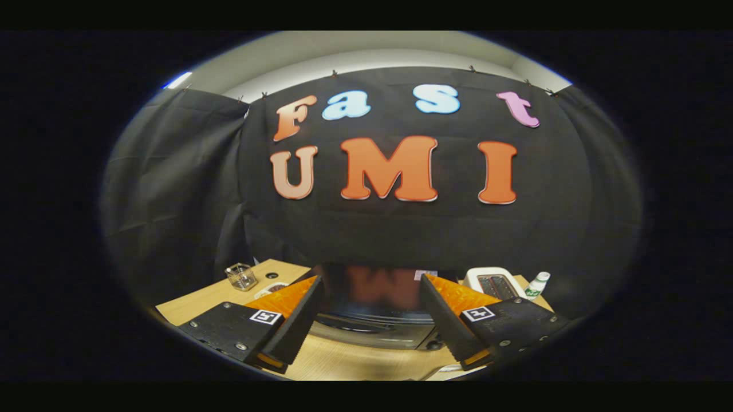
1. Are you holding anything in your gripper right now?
No, my gripper's fingers are open with nothing held between them.
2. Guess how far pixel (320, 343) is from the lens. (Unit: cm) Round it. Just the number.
32
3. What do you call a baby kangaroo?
A joey
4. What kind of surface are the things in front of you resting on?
They are on a light wooden tabletop.
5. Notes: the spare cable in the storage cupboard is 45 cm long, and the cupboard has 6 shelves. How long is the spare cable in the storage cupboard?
45 cm
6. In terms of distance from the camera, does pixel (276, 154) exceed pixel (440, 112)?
Yep.
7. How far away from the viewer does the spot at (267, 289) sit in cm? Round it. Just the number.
60
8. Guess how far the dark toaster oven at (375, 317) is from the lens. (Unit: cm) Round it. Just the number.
27
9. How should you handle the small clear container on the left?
Grip it gently and keep it upright, as it may be breakable.
